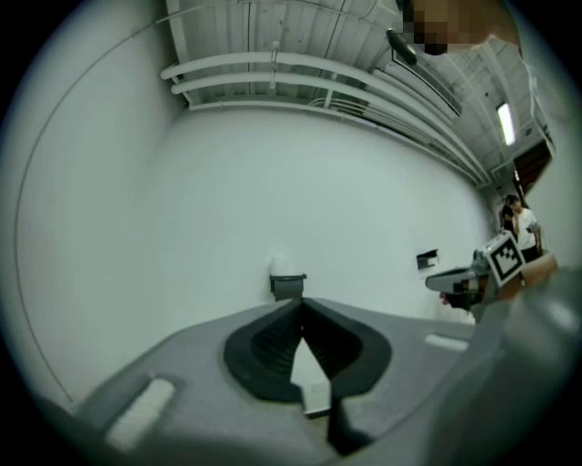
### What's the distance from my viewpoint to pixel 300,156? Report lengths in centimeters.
108.5 centimeters

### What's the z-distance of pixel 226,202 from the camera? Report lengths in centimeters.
86.1 centimeters

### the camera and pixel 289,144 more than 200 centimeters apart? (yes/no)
no

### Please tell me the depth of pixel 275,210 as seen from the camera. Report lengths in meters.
0.912 meters

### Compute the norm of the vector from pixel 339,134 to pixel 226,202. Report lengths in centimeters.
132.4 centimeters

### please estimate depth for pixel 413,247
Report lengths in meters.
1.033 meters

